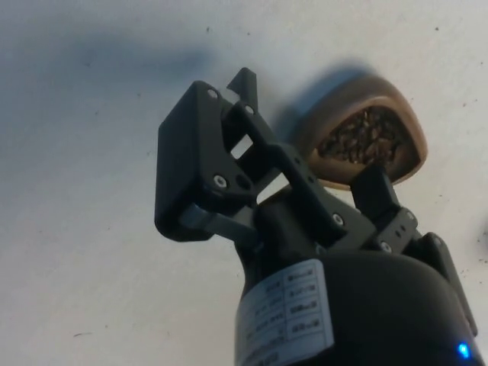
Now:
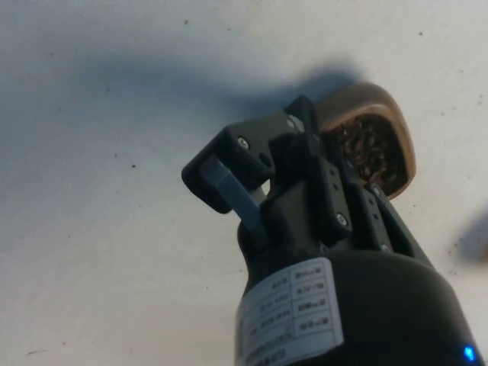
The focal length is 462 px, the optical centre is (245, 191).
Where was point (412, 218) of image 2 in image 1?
[438, 207]
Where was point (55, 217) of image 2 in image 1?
[95, 211]
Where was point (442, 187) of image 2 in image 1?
[468, 177]
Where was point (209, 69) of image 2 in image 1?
[230, 72]
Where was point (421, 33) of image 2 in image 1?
[437, 29]
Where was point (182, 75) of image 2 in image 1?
[206, 78]
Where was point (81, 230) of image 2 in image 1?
[118, 222]
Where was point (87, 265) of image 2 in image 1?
[125, 254]
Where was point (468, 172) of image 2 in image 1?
out of view
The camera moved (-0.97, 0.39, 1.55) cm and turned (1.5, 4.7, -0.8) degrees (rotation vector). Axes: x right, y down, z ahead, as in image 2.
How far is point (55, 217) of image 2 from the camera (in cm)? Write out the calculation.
Same point in image 1: (95, 211)
Lens distortion: small
With the camera's turn undone = (95, 211) rotated by (-1.5, -4.7, 0.8) degrees = (51, 222)
Disparity in y = 222 - 217 = 5 px, too small to triangulate
Estimated depth ≈ 29.1 cm
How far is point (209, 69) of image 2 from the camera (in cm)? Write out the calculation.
Same point in image 1: (230, 72)
Lens distortion: small
With the camera's turn undone = (230, 72) rotated by (-1.5, -4.7, 0.8) degrees = (194, 84)
Disparity in x = 194 - 209 = -15 px
Pixels from centre = 194 - 245 = -51 px
Depth = (focal length · move right - pixels from centre · move ahead) / disparity = (462 · (-0.97) - (-51) · 1.55) / (-15) = (-448.14 - (-79.05)) / (-15) = -369.09 / (-15) = 24.6 cm
